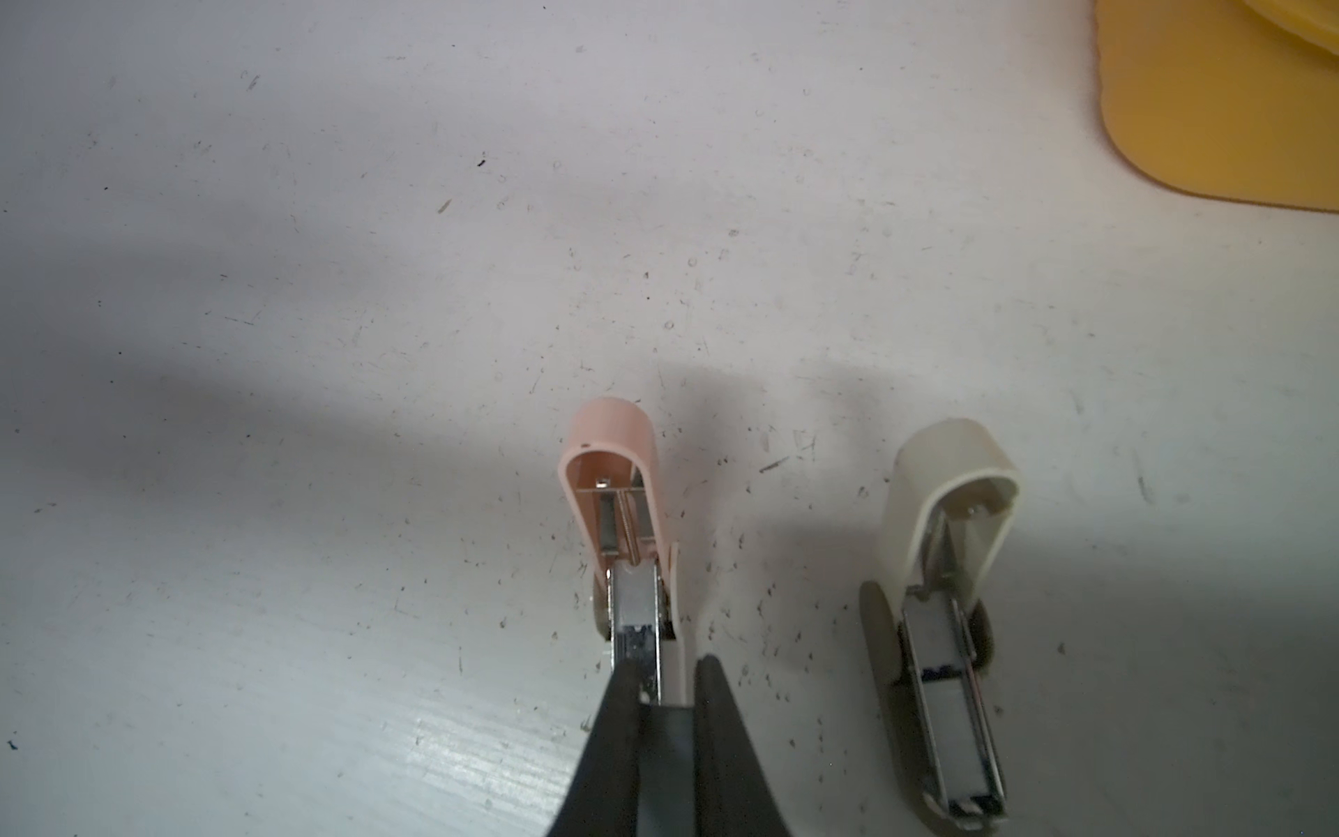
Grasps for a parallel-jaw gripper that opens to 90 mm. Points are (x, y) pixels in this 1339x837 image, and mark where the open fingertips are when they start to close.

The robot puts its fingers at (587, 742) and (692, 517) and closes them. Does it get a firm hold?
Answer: No

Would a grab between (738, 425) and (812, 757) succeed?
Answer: No

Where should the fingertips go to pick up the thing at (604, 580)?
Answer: [[538, 498], [714, 502]]

